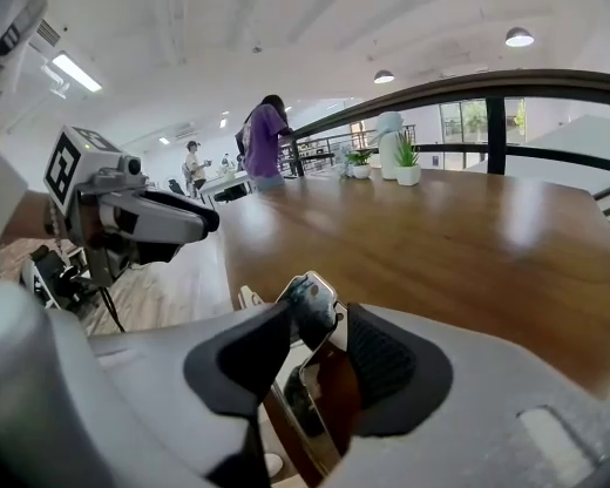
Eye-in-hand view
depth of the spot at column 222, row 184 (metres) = 1.81
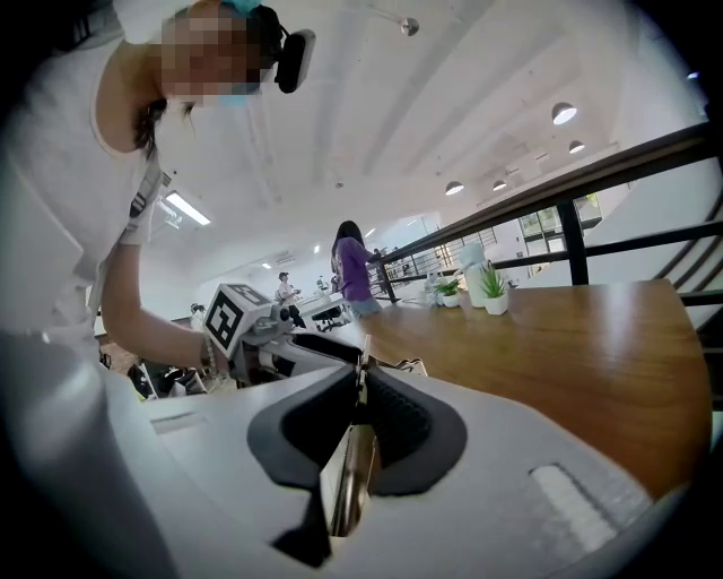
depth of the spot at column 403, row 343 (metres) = 0.45
